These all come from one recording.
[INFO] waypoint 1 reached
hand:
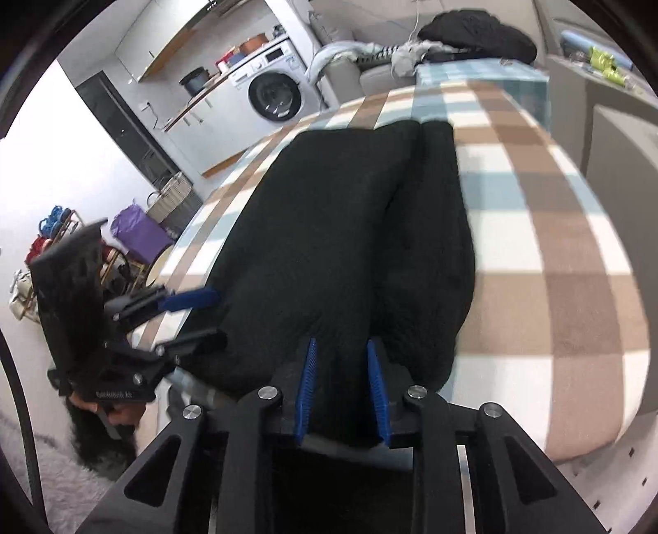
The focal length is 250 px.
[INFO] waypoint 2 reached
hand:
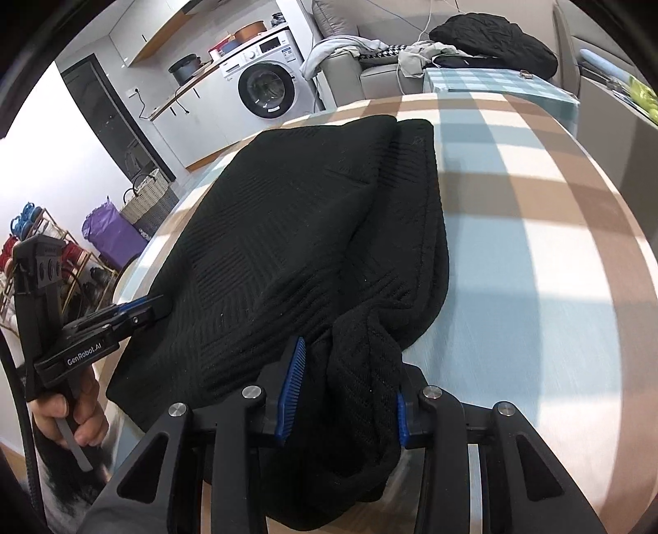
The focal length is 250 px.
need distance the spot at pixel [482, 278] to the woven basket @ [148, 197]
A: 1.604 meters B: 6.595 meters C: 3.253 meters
A
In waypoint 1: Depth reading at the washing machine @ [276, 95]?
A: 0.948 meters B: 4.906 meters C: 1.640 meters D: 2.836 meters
C
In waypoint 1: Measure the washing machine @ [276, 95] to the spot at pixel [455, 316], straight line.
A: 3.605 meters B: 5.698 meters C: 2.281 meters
C
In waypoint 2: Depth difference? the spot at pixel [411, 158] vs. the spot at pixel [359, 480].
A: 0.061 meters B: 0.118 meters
B
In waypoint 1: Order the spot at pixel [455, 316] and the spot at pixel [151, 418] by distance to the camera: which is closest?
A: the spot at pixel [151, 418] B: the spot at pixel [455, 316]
B
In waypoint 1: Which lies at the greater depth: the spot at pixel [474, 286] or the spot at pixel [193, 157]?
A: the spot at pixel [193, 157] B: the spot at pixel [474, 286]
A
